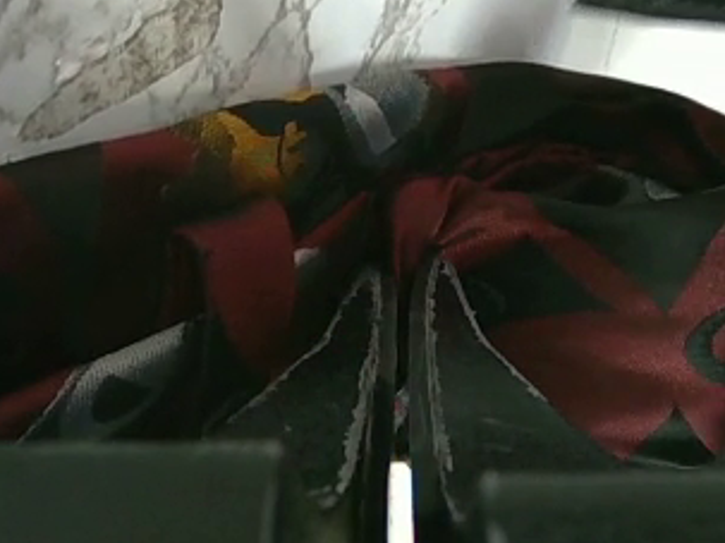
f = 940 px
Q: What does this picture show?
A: A dark gripper with two worn fingers is pinching a piece of patterned cloth in red, black, grey and yellow.
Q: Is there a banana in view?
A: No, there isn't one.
Q: Checking: how far is pixel [257, 424] from my camera right now? Tell me briefly.
A: 8.8 cm or so.
Q: What's the spatial distance between the red fabric near [592, 309] and pixel [314, 106]? Tell me briefly.
A: Approximately 5.0 cm.
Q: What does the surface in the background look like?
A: It is a white surface with grey and brown marble-like veins.
Q: Check: the red fabric near [592, 309] nearer than 30 cm to camera? Return a boolean.
A: true
Q: I want to know how far pixel [185, 226] is from pixel [230, 15]. Answer in a sentence.
A: I get 2.5 cm.
